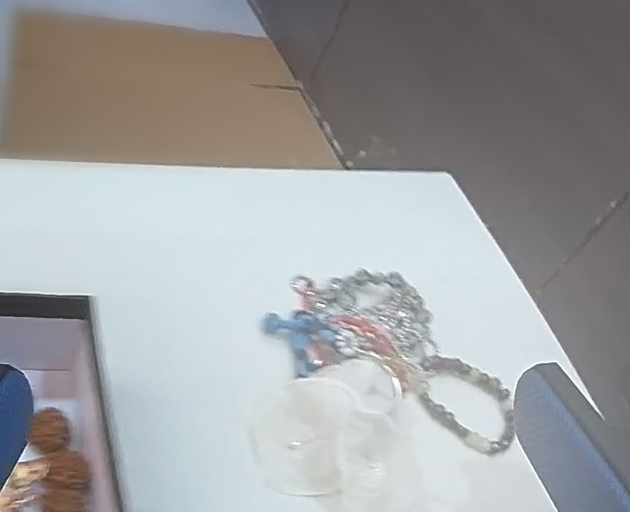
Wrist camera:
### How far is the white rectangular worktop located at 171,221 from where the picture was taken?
about 12.8 inches

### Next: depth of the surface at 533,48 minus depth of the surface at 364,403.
about 20.3 inches

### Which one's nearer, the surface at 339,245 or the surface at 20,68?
the surface at 339,245

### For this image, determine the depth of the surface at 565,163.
about 29.7 inches

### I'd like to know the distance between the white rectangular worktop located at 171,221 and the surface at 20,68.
about 36.2 inches

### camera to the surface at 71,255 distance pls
about 11.1 inches

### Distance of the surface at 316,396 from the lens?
about 10.6 inches

